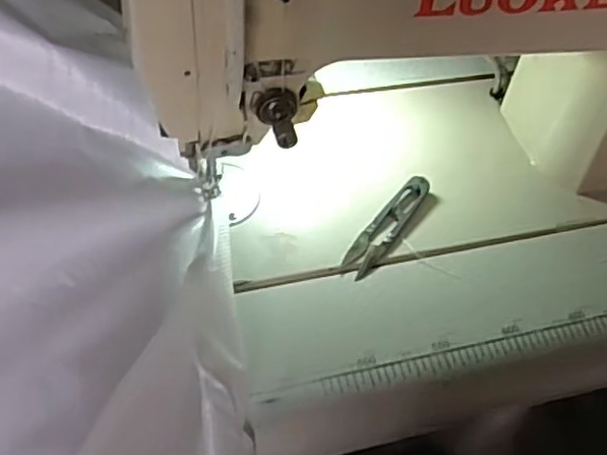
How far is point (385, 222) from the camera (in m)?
0.480
